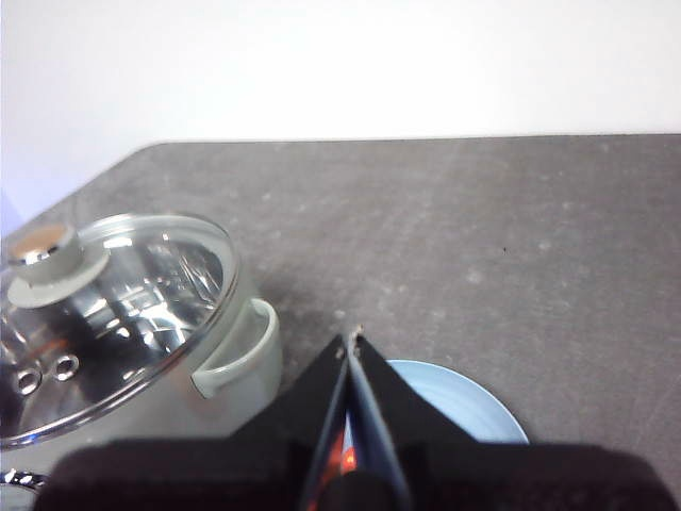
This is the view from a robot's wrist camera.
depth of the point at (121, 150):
43.1 inches.
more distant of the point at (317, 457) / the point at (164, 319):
The point at (164, 319).
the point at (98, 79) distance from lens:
39.0 inches.
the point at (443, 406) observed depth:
14.9 inches.
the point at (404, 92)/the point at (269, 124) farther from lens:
The point at (269, 124).
